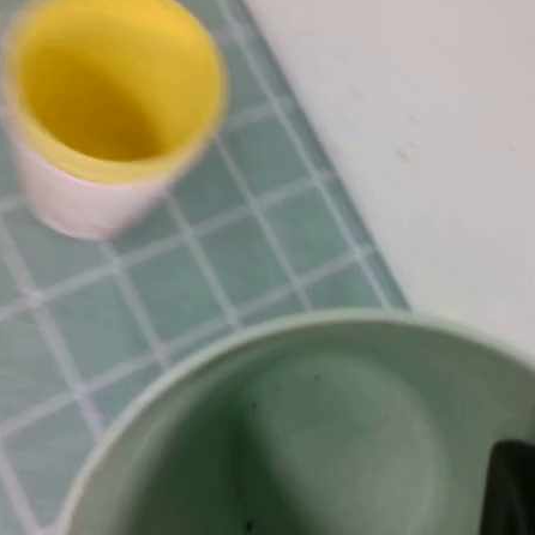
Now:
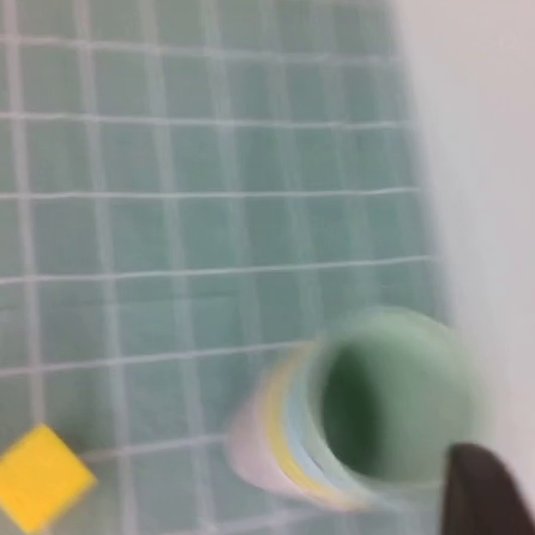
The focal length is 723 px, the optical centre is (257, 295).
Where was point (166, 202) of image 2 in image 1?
out of view
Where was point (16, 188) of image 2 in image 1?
out of view
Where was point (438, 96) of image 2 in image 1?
out of view
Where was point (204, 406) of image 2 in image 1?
out of view
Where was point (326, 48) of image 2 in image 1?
out of view
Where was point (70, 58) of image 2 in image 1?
out of view
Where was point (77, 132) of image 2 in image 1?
out of view
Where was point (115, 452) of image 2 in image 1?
out of view
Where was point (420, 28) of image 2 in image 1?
out of view
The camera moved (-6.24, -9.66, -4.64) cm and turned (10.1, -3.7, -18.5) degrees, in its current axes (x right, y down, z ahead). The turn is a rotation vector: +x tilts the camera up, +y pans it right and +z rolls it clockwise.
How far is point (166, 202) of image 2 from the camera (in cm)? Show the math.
In image 1: out of view, so can't triangulate
Depth: about 43.8 cm
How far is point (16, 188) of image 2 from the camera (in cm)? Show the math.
In image 1: out of view, so can't triangulate
Depth: about 40.9 cm
